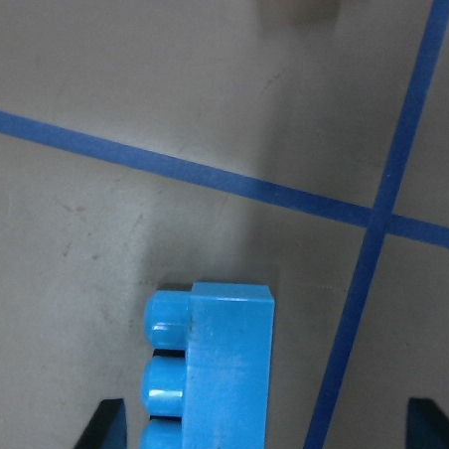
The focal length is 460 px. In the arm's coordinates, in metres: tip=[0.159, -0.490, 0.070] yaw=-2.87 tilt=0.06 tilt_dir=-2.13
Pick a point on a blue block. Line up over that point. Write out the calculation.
Blue block: pixel (215, 387)
Spot straight below the gripper: (258, 364)
Gap right in the picture ~ -0.019 m
Gap up in the picture ~ -0.010 m
Picture right, in the arm's axes = (cos(yaw), sin(yaw)) = (cos(-2.87), sin(-2.87)) = (-0.963, -0.268)
Picture up, in the arm's axes = (-sin(yaw), cos(yaw)) = (0.268, -0.963)
Move = gap right * picture right + gap up * picture up = -0.019 * (-0.963, -0.268) + (-0.010) * (0.268, -0.963) = (0.016, 0.015) m
Goal = tip + move = (0.159, -0.490) + (0.016, 0.015) = (0.175, -0.475) m
Distance to move = sqrt(0.016**2 + 0.015**2) = 0.022 m
Already lined up (within 0.02 m)? 0.022 >= 0.02, so no
